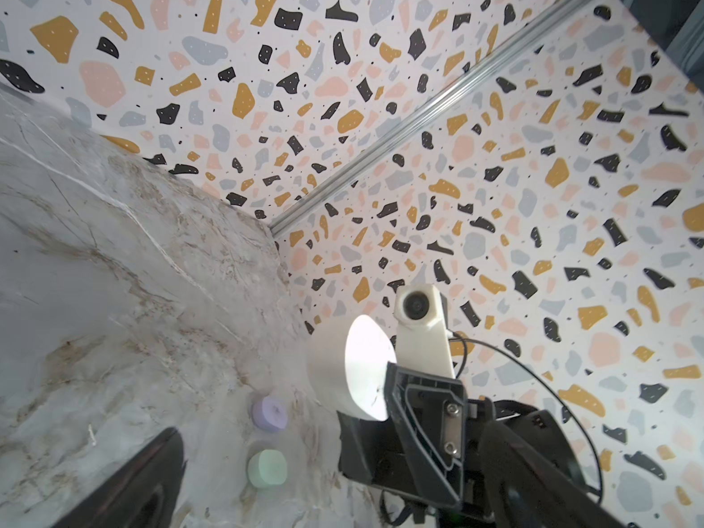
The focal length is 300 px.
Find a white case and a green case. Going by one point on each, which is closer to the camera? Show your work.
White case: at (339, 367), depth: about 12.5 cm
Green case: at (268, 468), depth: about 39.8 cm
Compare the depths: 12.5 < 39.8
Closer: white case
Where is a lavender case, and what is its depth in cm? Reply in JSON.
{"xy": [270, 412], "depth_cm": 45.3}
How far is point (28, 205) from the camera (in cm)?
32.4
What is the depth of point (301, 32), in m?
0.49
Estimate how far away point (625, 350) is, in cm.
57.6
